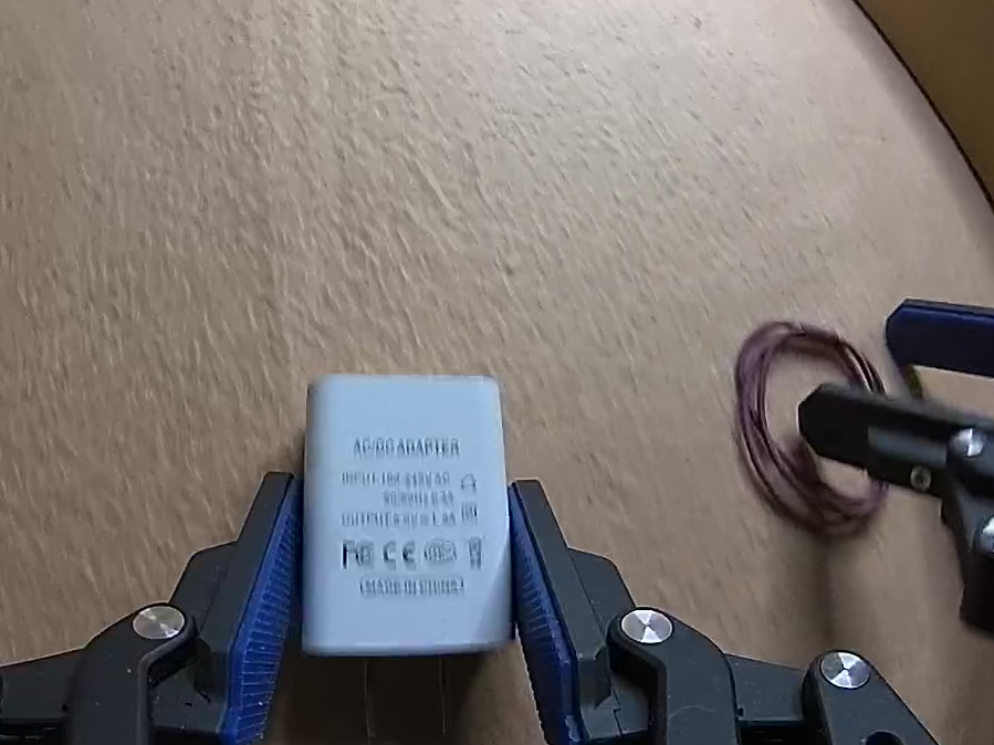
- Tell me the width of the white charger in the real world. Answer in a sentence.
- Side to side, the width of the white charger is about 3.2 cm.
- Where along the depth axis is the white charger, counting from the camera? Answer in a sentence.
- The z-distance from the camera to the white charger is 10.4 cm.
